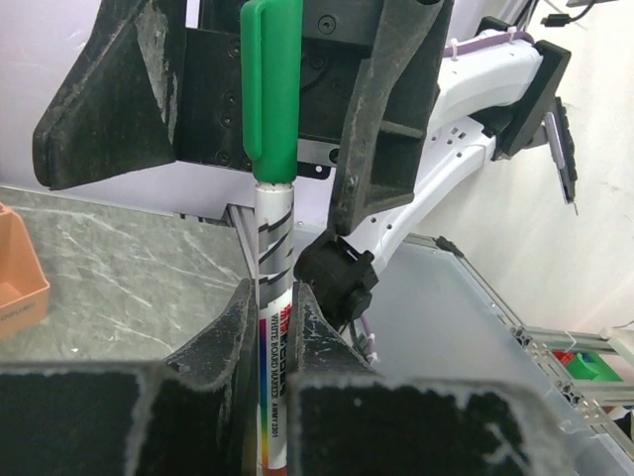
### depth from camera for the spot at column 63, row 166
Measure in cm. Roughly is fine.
Around 10 centimetres

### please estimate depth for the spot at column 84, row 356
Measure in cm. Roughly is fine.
Around 40 centimetres

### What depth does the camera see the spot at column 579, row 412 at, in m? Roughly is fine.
Around 0.68 metres

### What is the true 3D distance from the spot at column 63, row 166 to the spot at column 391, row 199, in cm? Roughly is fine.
Around 9 centimetres

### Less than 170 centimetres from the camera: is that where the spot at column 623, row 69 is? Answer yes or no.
Yes

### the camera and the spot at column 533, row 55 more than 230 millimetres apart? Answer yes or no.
Yes

